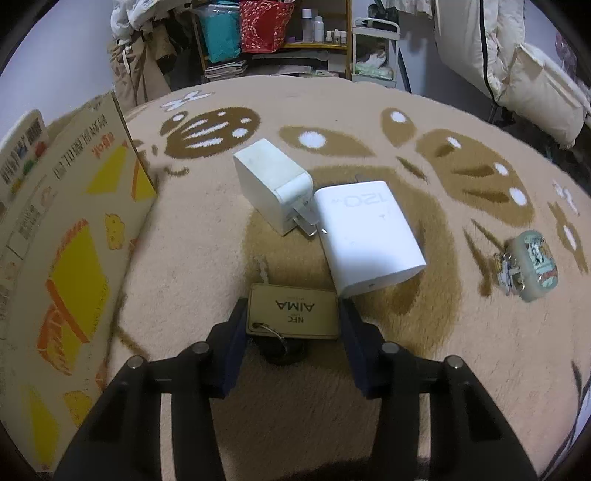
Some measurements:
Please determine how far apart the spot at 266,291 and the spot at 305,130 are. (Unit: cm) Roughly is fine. 18 centimeters
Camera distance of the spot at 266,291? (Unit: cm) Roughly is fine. 12 centimeters
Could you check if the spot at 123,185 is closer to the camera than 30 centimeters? yes
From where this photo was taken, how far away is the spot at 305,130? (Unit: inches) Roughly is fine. 9 inches
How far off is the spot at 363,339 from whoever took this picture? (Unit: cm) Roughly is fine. 8 centimeters
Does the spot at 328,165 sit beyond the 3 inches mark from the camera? yes
